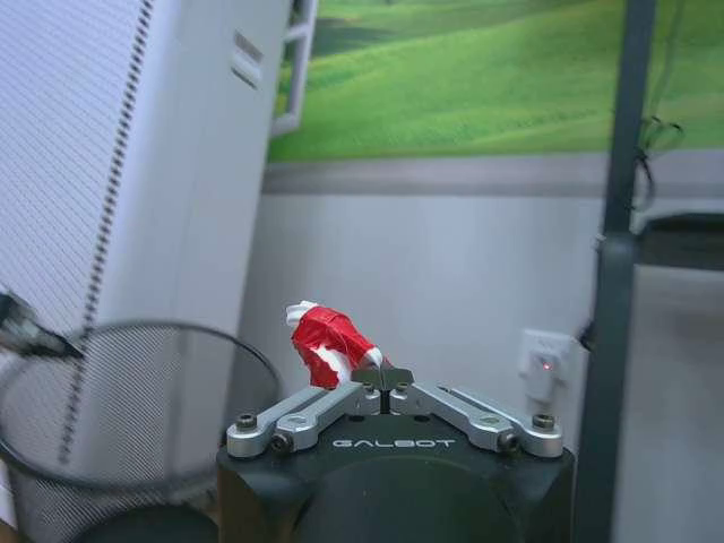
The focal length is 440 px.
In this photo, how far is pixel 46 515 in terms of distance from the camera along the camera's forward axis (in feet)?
1.952

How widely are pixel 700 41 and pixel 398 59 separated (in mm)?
579

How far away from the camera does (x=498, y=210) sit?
0.892m

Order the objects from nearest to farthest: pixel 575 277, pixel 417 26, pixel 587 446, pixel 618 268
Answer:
1. pixel 587 446
2. pixel 618 268
3. pixel 575 277
4. pixel 417 26

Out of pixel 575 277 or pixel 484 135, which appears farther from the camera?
pixel 484 135

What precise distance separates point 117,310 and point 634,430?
0.845m

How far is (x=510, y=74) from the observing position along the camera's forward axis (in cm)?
91.1

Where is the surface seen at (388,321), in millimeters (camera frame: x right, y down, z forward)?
(70, 101, 980)

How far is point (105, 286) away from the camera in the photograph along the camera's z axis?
0.622 m

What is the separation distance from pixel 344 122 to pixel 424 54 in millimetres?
242

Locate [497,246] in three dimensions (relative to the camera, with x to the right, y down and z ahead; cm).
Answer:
(28.1, -6.0, 88.5)

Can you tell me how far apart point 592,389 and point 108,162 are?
711mm

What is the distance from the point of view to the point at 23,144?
0.746 meters

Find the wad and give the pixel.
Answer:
(326,339)

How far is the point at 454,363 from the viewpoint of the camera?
2.956 feet

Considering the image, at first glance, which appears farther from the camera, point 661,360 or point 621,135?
point 661,360

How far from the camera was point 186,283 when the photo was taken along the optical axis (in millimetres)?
732

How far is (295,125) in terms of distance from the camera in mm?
1162

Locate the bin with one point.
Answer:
[119,407]
